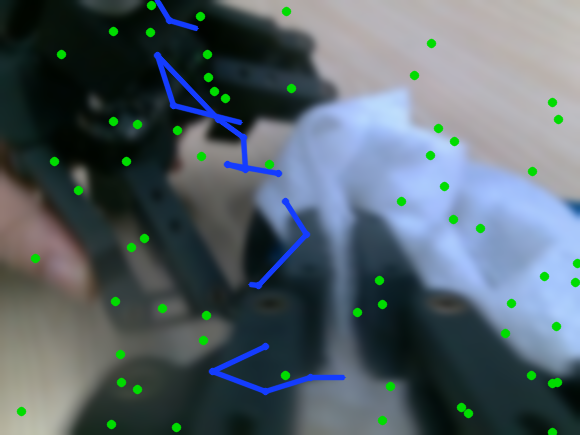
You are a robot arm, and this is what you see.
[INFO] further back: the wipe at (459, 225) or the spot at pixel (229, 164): The spot at pixel (229, 164).
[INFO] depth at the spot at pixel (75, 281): 108 millimetres.
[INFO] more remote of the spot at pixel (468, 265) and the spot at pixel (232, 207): The spot at pixel (232, 207).
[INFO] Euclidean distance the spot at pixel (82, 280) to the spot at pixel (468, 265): 100 millimetres.
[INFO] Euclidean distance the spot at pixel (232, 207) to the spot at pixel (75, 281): 92 millimetres.
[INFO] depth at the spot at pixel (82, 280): 108 millimetres.
